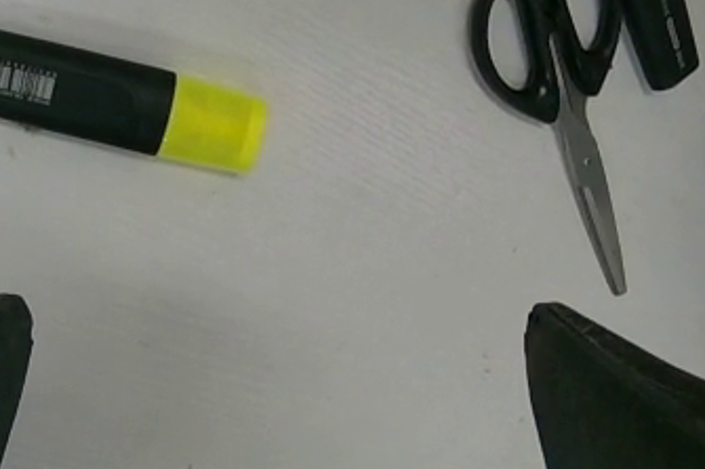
- Before grasping the yellow highlighter near [112, 102], should you move the gripper right? Yes or no?
- No
- Tell me the along-axis distance from the gripper's tips to the yellow highlighter near [112, 102]. [cm] No need to be exact. Answer in a sentence.
- The remaining forward travel before the fingers are even with the yellow highlighter near [112, 102] is 10 cm.
